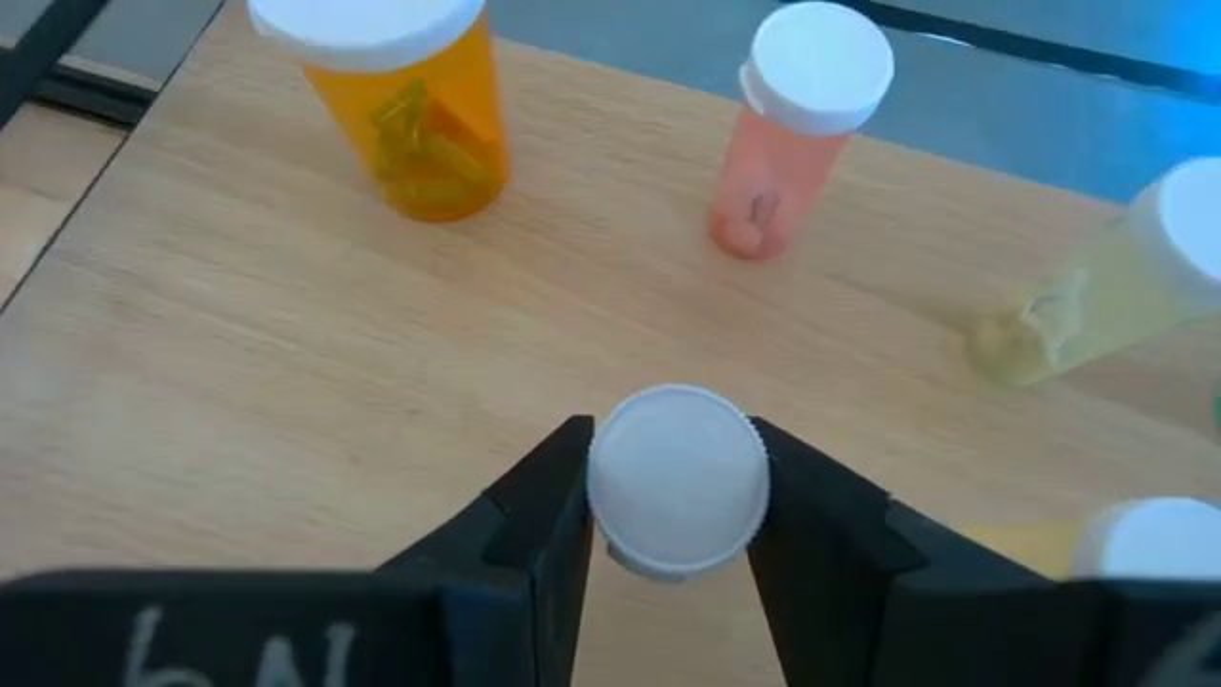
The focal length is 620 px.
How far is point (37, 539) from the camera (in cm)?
13.7
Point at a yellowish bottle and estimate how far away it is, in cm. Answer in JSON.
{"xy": [1134, 285], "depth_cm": 11.1}
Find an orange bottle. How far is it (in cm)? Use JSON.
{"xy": [392, 54], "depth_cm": 11.3}
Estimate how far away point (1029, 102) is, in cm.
114.5
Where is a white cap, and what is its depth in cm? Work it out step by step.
Pixel: (680, 483)
Opposite edges: (678, 386), (678, 581)
Apparent size = 581 - 386 = 195 px
True size: about 2.7 cm
Distance from the camera = focal length * true size / apparent size = 620 * 2.7 / 195 = 8.6 cm
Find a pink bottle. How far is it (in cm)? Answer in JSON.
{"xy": [821, 63], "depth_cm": 11.1}
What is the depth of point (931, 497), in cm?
14.4
